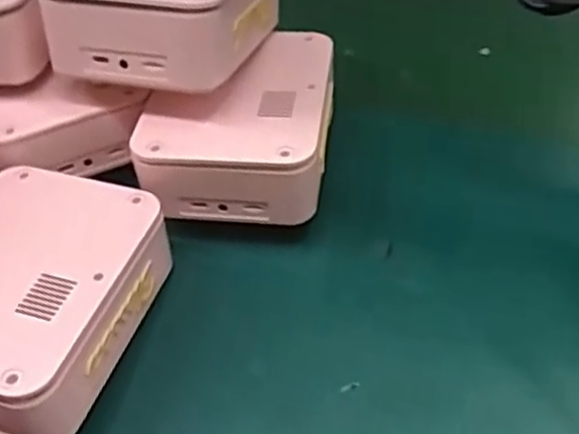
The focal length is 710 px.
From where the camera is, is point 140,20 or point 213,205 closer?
point 140,20

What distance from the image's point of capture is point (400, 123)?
19.15 inches

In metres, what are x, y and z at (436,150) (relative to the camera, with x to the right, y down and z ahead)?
(0.102, -0.046, 0.495)

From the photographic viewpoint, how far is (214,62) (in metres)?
0.359

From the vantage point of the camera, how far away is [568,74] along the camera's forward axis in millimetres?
518

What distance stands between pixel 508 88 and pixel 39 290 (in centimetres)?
35.3

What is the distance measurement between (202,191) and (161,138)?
1.37 inches

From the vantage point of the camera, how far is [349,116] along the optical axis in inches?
18.44

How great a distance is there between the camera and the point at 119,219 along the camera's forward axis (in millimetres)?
393

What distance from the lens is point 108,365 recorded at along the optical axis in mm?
340

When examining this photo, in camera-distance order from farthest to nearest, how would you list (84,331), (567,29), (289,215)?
(567,29), (289,215), (84,331)

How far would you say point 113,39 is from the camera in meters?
0.353

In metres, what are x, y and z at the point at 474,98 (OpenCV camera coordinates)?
(0.132, -0.085, 0.509)

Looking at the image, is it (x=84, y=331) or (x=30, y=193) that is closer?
(x=84, y=331)

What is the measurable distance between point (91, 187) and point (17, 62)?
80 millimetres

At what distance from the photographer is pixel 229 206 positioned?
1.247ft

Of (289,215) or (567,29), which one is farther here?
(567,29)

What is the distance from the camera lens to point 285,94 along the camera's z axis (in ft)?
1.278

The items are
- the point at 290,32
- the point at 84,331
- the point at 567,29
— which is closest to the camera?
the point at 84,331

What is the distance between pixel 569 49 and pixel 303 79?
23.0 centimetres

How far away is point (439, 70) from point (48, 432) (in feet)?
1.124

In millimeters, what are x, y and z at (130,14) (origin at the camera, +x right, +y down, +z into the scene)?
(-75, -96, 340)

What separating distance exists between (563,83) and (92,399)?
0.390 meters
